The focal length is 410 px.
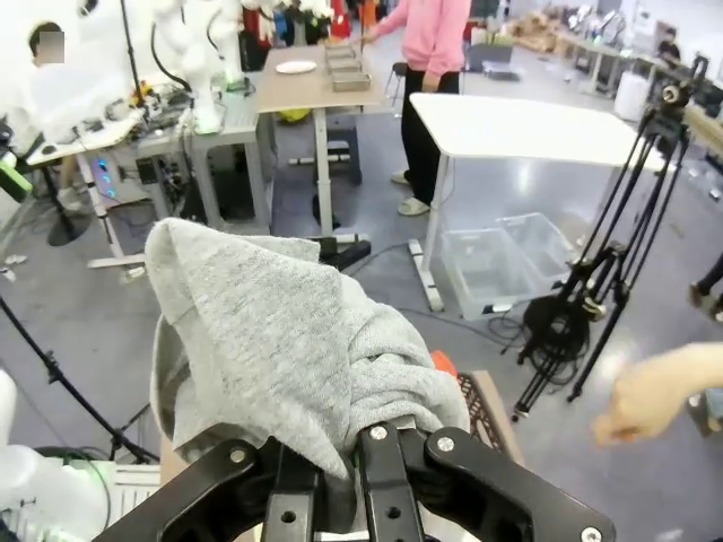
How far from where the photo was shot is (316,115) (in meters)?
1.779

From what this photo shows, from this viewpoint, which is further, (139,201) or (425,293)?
(139,201)

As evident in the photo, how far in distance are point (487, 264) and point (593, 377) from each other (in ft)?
2.766

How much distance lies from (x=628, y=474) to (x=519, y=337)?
85.2 centimetres

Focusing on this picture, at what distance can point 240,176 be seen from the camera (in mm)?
2250

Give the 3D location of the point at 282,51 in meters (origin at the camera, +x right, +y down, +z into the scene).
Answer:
(-0.519, -1.517, 2.375)

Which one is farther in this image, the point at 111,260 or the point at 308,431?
the point at 111,260

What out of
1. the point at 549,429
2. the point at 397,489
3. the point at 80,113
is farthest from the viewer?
the point at 80,113

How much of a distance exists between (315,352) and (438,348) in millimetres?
1786

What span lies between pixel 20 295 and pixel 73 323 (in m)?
0.634

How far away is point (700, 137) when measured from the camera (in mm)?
2879

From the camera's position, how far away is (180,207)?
7.104 ft

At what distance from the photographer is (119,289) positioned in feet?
6.706

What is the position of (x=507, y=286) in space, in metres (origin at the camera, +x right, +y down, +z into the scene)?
(0.767, 0.020, 2.076)

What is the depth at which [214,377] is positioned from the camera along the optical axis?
4.46 inches

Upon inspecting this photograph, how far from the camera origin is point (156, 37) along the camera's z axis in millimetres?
1666

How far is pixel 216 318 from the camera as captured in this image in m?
0.100
